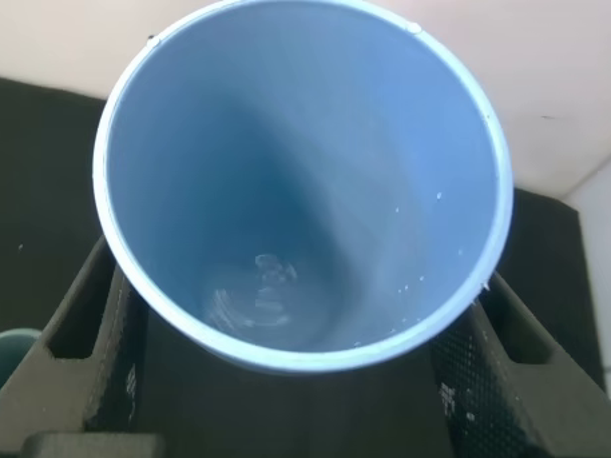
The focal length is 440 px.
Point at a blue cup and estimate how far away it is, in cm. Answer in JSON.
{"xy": [313, 115], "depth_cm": 12.5}
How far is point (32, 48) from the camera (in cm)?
48.3
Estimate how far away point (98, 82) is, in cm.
50.1
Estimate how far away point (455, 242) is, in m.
0.10
